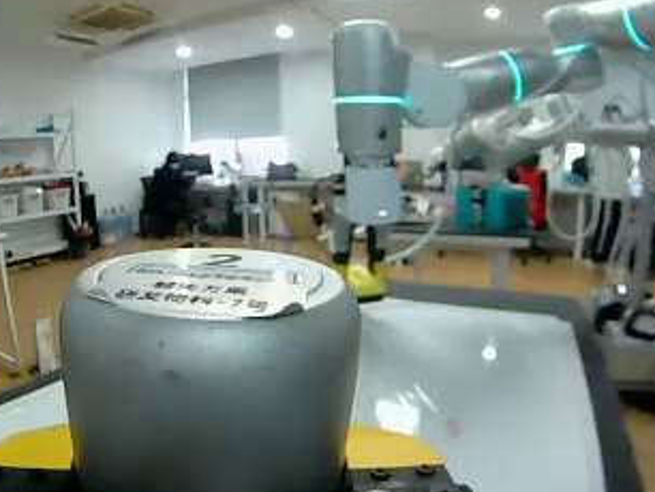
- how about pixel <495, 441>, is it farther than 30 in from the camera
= no
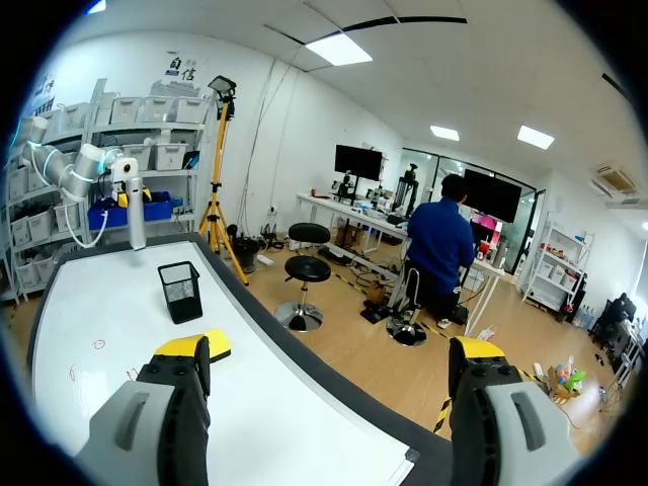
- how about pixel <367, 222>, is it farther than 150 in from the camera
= no
